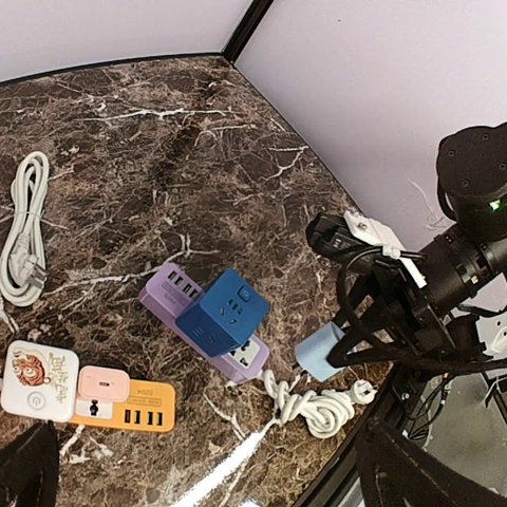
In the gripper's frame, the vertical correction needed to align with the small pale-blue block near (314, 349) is 11cm down.
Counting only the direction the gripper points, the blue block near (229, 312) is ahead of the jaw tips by 22cm.
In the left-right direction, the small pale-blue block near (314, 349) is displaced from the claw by 9cm to the right.
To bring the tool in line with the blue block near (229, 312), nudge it right.
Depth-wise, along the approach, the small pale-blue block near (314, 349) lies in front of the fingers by 18cm.
